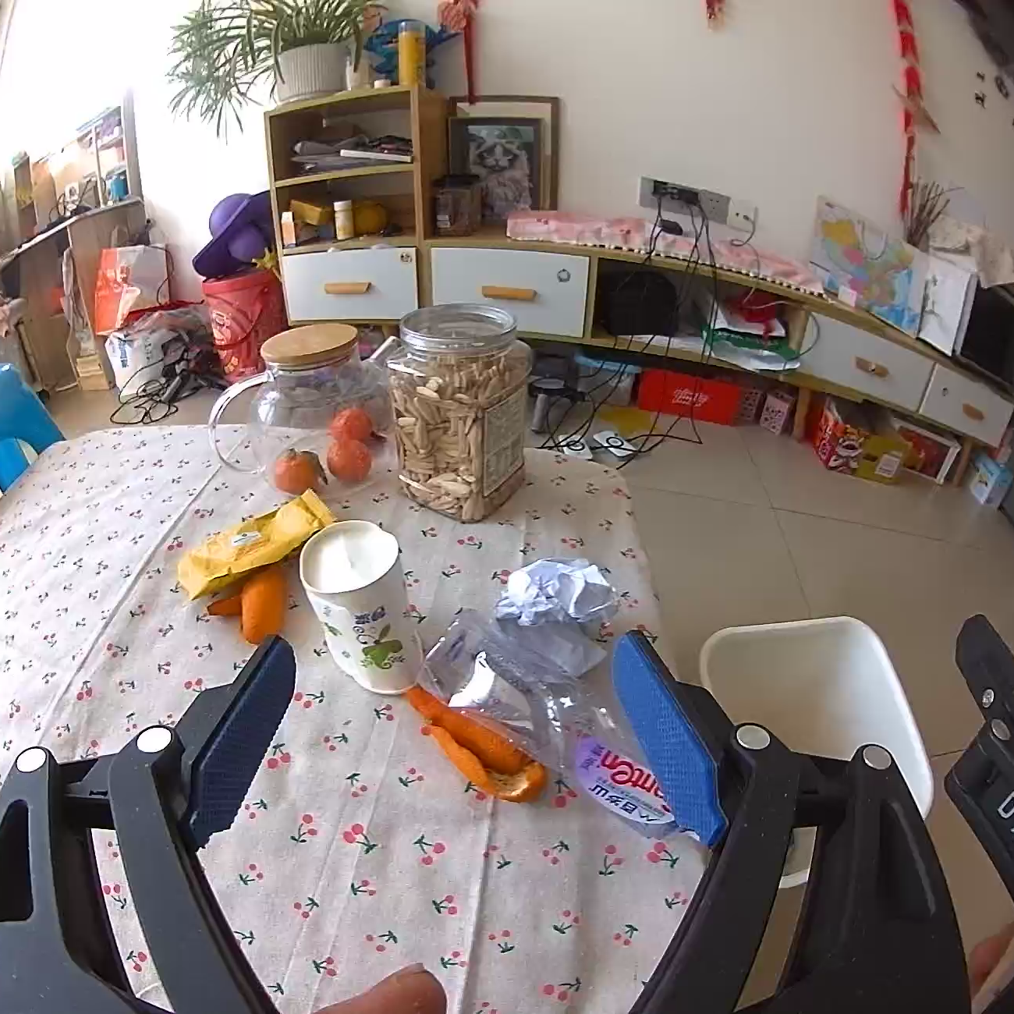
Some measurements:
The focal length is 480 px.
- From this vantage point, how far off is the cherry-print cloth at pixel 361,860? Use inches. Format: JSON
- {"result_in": 8}
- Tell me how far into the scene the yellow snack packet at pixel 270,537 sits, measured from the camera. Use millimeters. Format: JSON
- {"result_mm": 348}
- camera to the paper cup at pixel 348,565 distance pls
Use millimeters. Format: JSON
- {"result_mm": 242}
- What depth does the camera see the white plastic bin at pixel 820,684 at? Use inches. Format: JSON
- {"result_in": 15}
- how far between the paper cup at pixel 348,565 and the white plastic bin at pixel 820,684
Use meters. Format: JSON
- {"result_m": 0.48}
